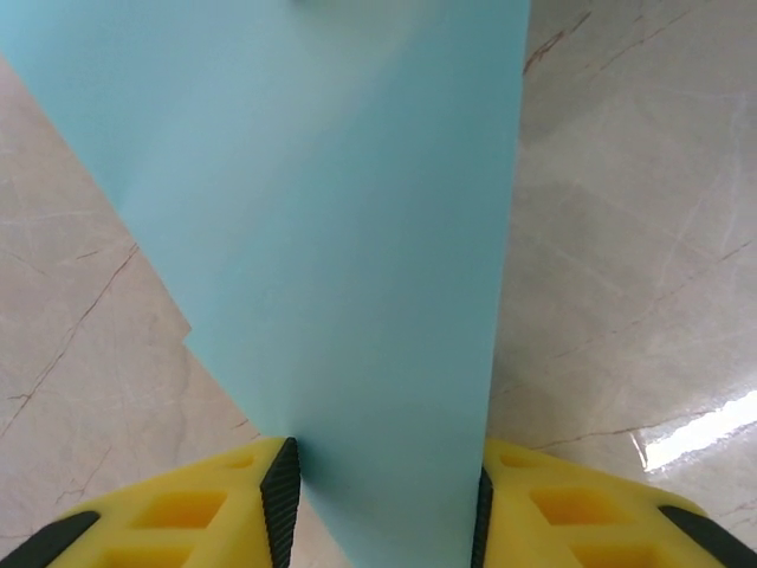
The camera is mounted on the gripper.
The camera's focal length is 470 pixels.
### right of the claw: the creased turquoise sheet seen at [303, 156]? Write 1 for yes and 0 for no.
0

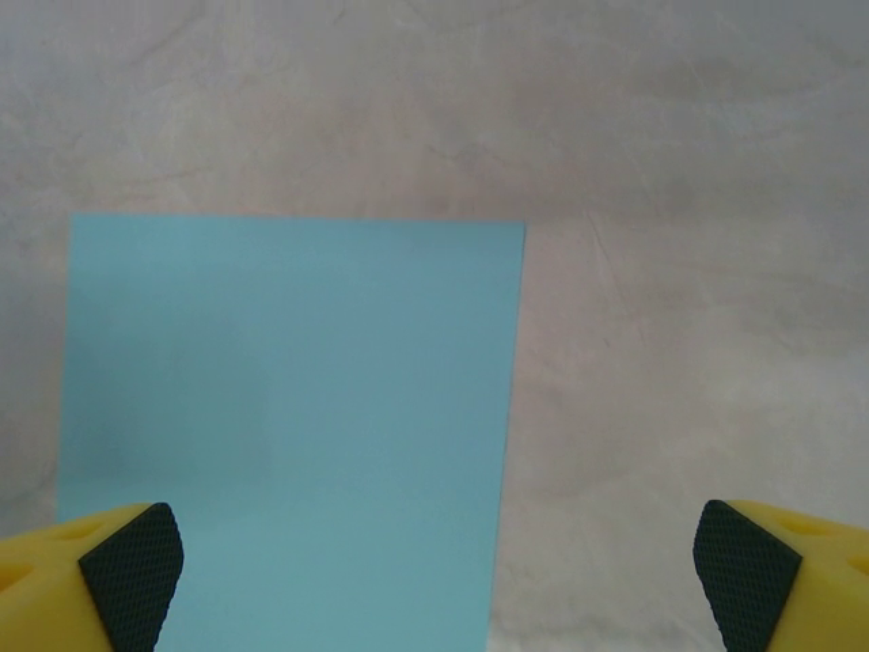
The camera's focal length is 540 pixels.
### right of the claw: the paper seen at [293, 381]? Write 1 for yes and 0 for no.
0

